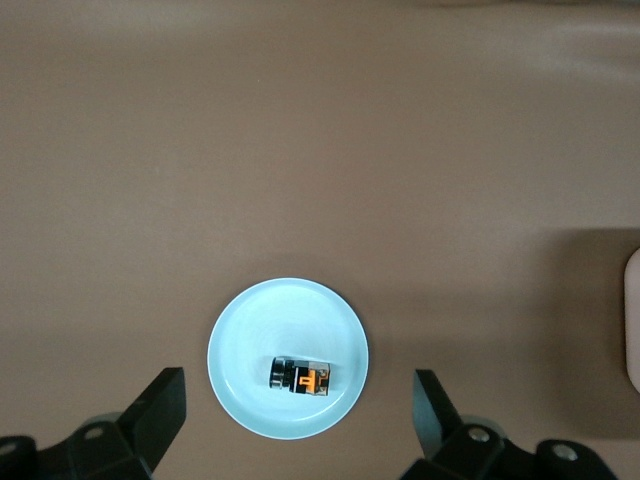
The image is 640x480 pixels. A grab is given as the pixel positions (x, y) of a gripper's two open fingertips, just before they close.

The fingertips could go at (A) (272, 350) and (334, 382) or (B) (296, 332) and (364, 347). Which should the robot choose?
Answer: A

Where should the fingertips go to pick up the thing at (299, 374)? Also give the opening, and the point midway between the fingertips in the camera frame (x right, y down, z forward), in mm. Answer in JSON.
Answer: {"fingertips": [[265, 366], [334, 379]], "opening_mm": 82, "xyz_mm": [-27, 151, 454]}

